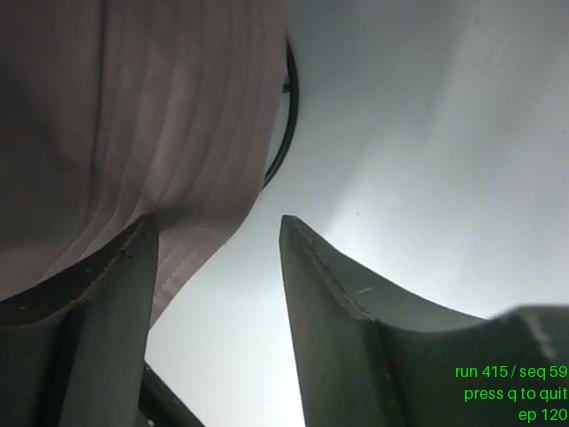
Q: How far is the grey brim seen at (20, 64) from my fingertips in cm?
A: 7.3 cm.
